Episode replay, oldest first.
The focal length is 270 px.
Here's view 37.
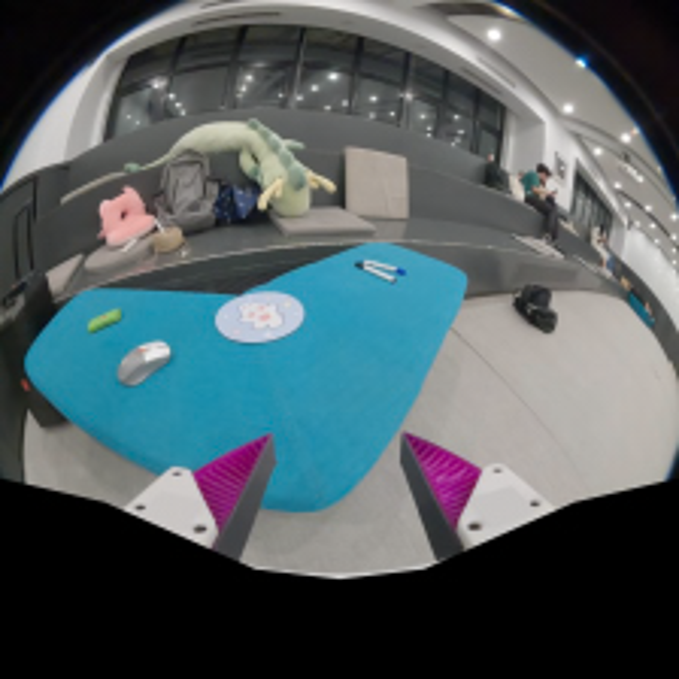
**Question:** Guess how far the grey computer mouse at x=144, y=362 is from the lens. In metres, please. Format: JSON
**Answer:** {"result_m": 0.376}

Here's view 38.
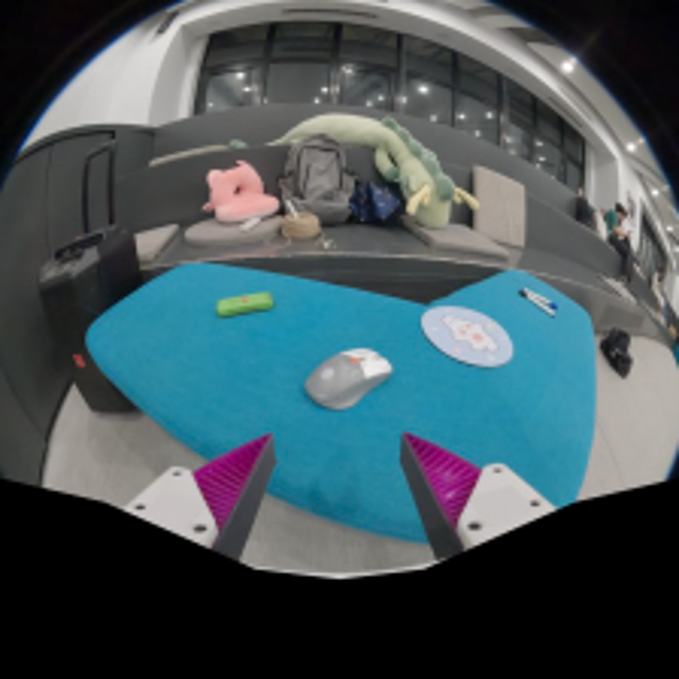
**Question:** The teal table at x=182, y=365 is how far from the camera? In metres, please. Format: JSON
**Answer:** {"result_m": 0.366}

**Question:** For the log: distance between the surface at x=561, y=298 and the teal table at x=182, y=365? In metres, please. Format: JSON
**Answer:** {"result_m": 1.228}

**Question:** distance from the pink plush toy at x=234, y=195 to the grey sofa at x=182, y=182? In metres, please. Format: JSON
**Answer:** {"result_m": 0.342}

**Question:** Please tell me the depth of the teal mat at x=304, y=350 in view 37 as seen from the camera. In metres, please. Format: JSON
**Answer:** {"result_m": 0.493}

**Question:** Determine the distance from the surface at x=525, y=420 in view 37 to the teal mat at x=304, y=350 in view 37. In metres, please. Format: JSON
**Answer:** {"result_m": 1.052}

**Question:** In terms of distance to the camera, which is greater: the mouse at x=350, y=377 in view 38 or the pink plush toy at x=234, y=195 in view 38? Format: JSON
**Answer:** {"result": "pink plush toy"}

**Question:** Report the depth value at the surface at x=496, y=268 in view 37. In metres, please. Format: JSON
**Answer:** {"result_m": 1.588}

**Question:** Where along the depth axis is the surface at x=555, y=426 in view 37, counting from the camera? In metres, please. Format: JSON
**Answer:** {"result_m": 0.884}

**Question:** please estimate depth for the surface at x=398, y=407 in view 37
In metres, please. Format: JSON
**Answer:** {"result_m": 0.428}

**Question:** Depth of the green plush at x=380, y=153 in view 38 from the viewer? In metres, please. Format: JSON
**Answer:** {"result_m": 1.065}

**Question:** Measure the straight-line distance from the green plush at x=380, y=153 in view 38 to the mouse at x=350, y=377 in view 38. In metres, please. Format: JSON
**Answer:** {"result_m": 1.226}

